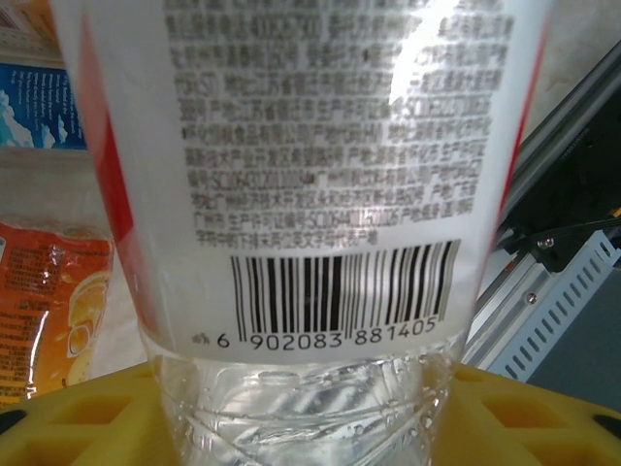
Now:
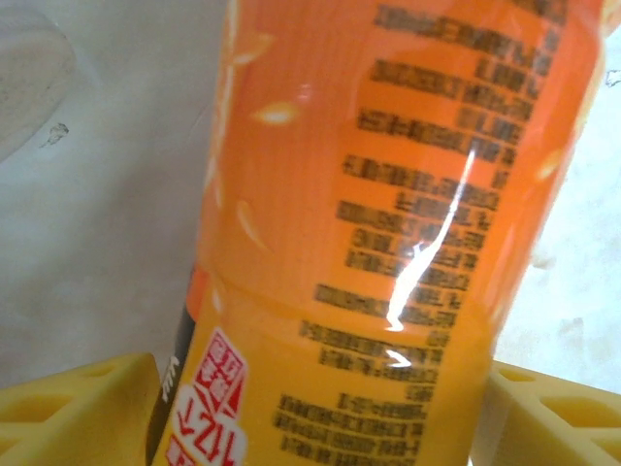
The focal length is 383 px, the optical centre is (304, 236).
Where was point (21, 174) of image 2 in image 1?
out of view
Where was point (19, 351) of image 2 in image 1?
out of view
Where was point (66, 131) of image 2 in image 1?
out of view
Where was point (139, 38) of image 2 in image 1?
out of view
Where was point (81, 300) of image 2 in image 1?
out of view
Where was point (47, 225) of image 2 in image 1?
out of view
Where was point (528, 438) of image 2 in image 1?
on the gripper
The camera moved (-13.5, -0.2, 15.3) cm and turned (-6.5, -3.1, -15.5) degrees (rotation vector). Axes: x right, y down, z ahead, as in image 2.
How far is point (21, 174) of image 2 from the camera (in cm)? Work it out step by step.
In image 1: out of view, so can't triangulate
Depth ≈ 8.9 cm
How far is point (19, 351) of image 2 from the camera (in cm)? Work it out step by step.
In image 1: out of view, so can't triangulate
Depth ≈ 9.7 cm
